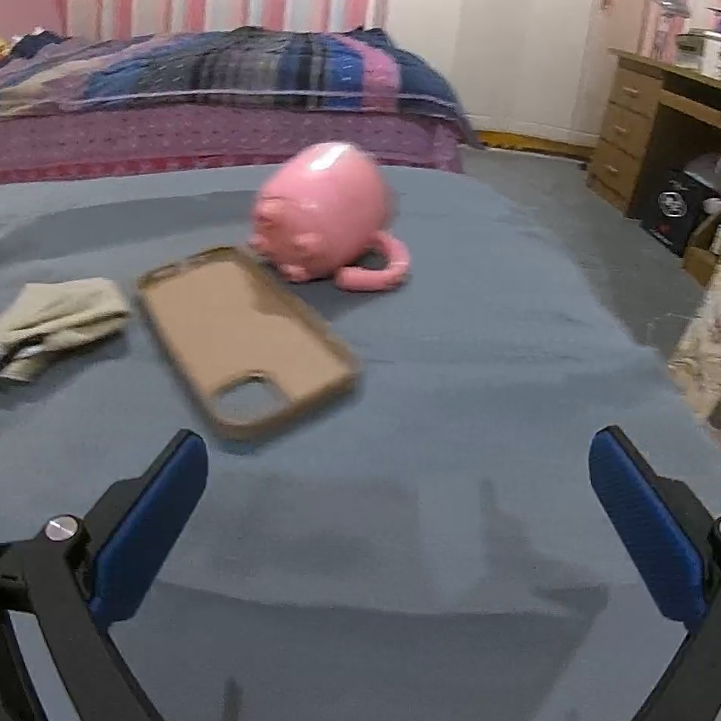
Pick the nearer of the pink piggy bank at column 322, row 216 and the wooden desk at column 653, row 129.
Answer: the pink piggy bank
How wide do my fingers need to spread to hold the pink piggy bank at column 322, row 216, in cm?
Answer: 9.4cm
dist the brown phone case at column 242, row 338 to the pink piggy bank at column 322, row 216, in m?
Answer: 0.083m
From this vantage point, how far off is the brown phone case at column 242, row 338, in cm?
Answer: 23.7cm
